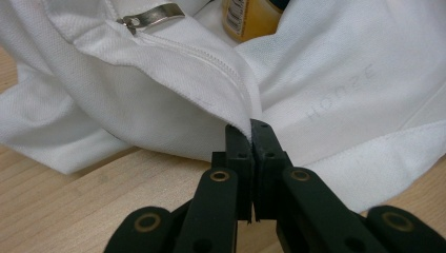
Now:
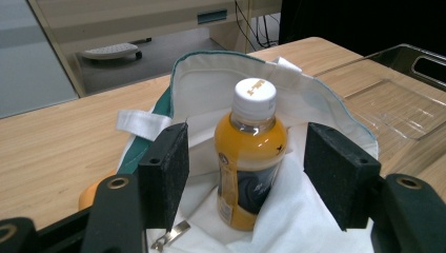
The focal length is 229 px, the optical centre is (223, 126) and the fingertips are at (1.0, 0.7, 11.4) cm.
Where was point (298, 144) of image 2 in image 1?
out of view
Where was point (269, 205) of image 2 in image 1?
out of view
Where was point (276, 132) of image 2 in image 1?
out of view
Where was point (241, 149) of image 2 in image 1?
out of view
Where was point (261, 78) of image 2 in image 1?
out of view
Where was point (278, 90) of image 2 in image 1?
out of view
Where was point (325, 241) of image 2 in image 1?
[384, 50]
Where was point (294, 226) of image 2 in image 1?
[341, 21]
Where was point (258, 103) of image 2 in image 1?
out of view
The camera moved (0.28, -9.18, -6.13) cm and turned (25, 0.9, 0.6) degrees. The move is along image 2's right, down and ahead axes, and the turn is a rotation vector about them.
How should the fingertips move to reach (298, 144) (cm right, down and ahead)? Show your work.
Match in image 1: out of view, so can't triangulate
Depth ~ 27.6 cm
Right of the camera = (x - centre x) * depth / focal length = (298 - 223) * 27.6 / 229 = 9.0 cm
Down from the camera = (y - centre y) * depth / focal length = (144 - 126) * 27.6 / 229 = 2.2 cm
Offset = (right, down, depth) - fingertips = (9.0, 2.2, 27.6) - (1.0, 0.7, 11.4) = (8.0, 1.5, 16.2) cm
Between the fingers? no
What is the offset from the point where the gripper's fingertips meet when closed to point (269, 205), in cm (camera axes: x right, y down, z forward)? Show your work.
Match in image 1: out of view, so can't triangulate
Depth ~ 21.0 cm
Right of the camera = (x - centre x) * depth / focal length = (269 - 223) * 21.0 / 229 = 4.2 cm
Down from the camera = (y - centre y) * depth / focal length = (205 - 126) * 21.0 / 229 = 7.2 cm
Offset = (right, down, depth) - fingertips = (4.2, 7.2, 21.0) - (1.0, 0.7, 11.4) = (3.2, 6.5, 9.6) cm
Between the fingers? no
